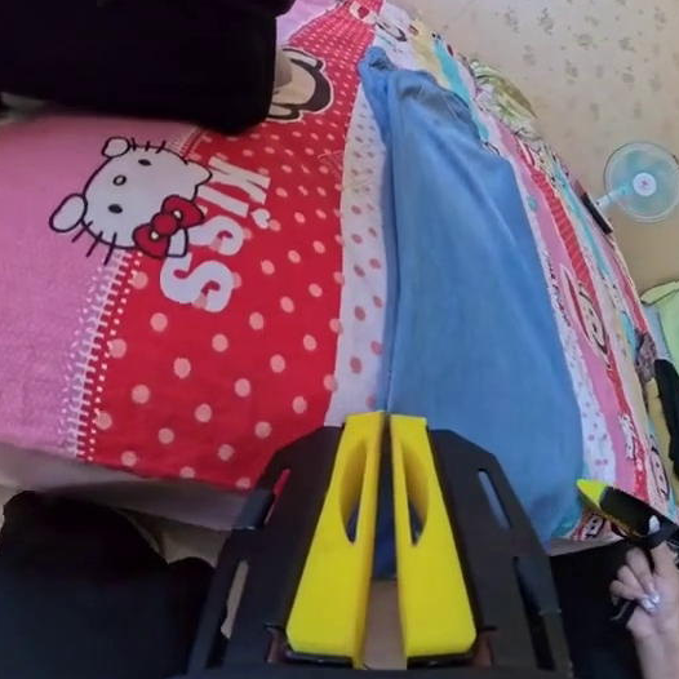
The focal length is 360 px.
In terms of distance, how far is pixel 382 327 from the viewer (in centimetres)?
20.2

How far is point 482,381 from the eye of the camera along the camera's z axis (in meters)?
0.24

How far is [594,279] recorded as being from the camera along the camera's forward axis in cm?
70.9

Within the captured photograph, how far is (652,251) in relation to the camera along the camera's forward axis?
1.55 m

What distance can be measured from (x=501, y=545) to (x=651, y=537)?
1.068 feet

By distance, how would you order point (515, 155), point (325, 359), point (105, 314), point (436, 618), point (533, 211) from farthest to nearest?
point (515, 155)
point (533, 211)
point (325, 359)
point (105, 314)
point (436, 618)

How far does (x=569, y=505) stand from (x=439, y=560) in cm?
29.6

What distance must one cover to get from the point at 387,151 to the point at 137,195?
0.24 meters

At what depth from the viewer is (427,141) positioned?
364mm

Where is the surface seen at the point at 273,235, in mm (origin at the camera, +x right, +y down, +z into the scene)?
(-35, -54, 188)

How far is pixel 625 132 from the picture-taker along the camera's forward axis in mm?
1131

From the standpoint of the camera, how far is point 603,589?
329 mm

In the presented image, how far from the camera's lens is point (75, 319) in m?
0.13

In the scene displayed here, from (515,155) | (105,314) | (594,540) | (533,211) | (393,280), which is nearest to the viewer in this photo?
(105,314)

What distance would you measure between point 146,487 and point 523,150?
115.4 centimetres

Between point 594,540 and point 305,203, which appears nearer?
point 305,203

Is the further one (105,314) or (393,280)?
(393,280)

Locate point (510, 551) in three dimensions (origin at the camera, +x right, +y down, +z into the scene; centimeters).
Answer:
(3.7, 4.5, 6.4)

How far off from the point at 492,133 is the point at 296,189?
2.520 ft

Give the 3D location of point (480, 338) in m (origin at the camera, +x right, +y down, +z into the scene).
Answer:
(0.102, -0.003, 0.254)

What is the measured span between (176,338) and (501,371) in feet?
0.72

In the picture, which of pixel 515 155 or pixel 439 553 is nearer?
pixel 439 553

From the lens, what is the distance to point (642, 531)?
0.23 m
